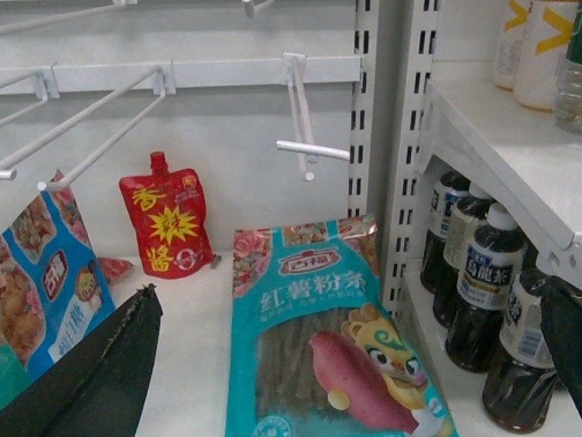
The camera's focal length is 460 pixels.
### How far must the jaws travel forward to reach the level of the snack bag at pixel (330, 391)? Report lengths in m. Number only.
0.191

